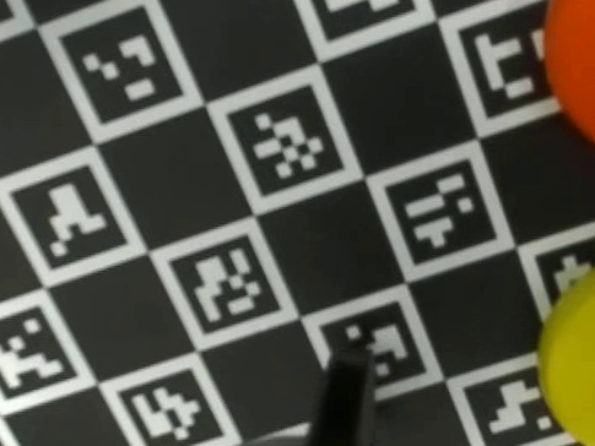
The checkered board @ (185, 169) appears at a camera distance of sixteen centimetres.
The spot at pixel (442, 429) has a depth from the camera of sixteen centimetres.
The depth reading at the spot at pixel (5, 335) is seventeen centimetres.
